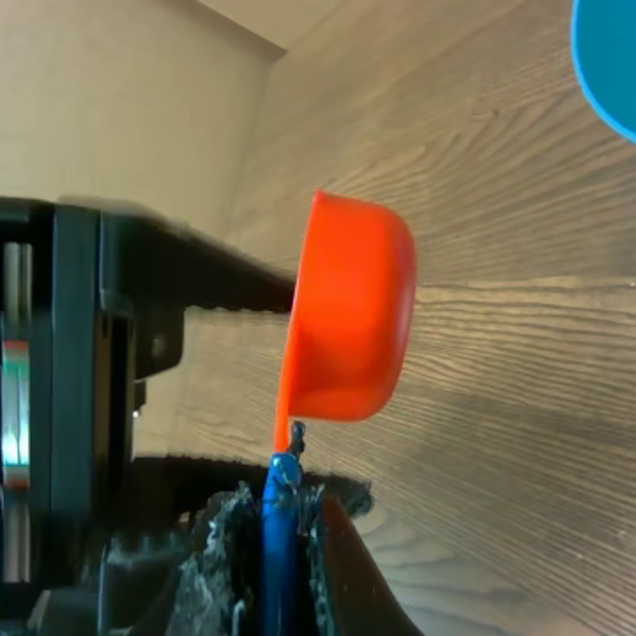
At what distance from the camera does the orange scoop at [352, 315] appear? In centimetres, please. Roughly 13 cm from the viewpoint.
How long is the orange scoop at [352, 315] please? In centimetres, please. Roughly 6 cm at its longest.
